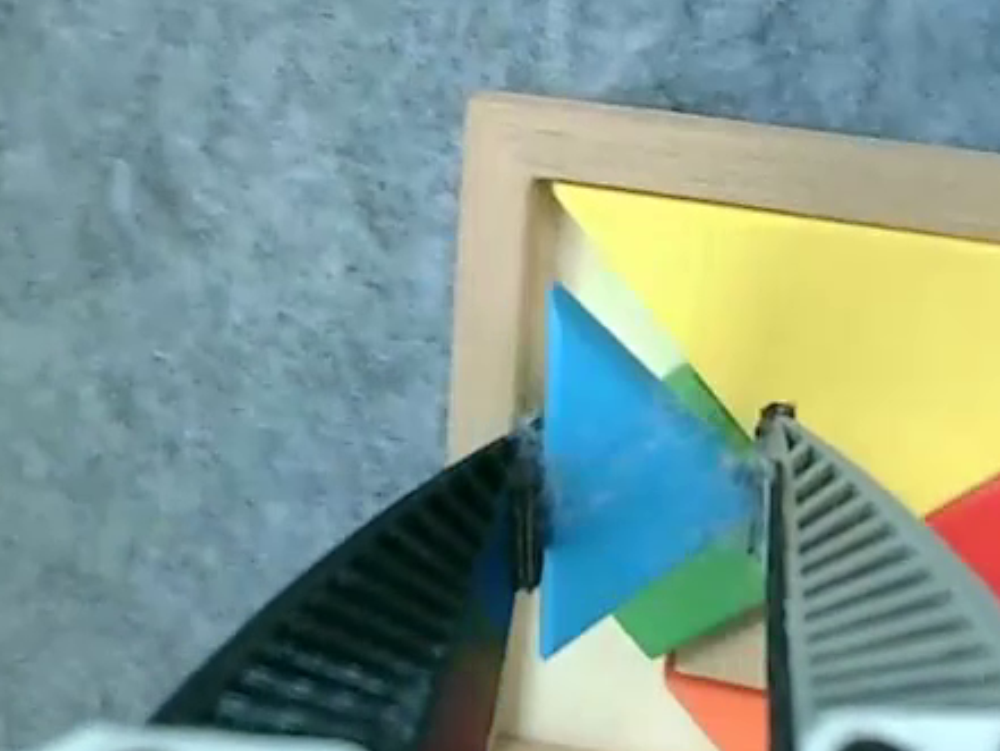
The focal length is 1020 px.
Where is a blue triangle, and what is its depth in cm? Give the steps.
Pixel: (645, 486)
Edges: (547, 471), (737, 474)
Size in pixels = sqrt((737 - 547)^2 + (474 - 471)^2) = 190 px
True size: about 2.2 cm
Distance = focal length * true size / size in pixels = 1020 * 2.2 / 190 = 11.8 cm
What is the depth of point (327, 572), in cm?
9.5
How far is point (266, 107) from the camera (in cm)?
14.8
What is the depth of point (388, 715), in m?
0.081
